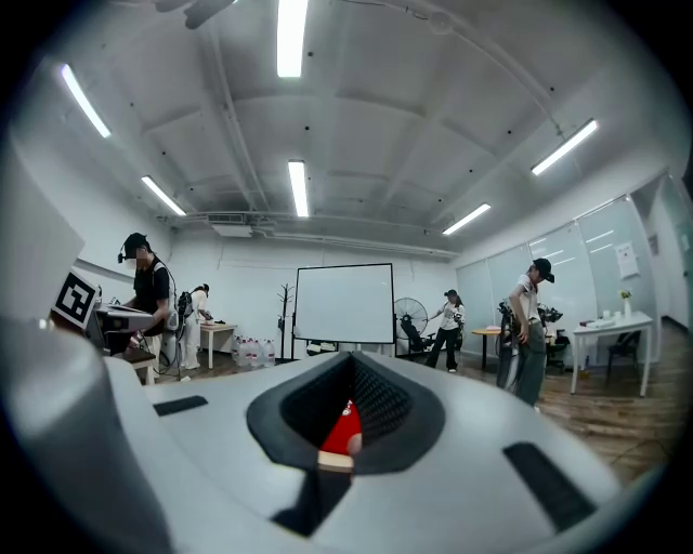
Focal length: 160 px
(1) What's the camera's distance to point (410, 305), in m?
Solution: Roughly 2.769 metres.
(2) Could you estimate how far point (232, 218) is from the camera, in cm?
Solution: Close to 292.1 centimetres.
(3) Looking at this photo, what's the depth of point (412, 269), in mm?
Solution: The camera is 4340 millimetres from point (412, 269).
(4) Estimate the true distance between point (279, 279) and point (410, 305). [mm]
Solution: Roughly 2893 millimetres in a straight line.
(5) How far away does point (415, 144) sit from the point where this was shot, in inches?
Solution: I'd say 80.9 inches.
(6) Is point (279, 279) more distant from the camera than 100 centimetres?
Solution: Yes
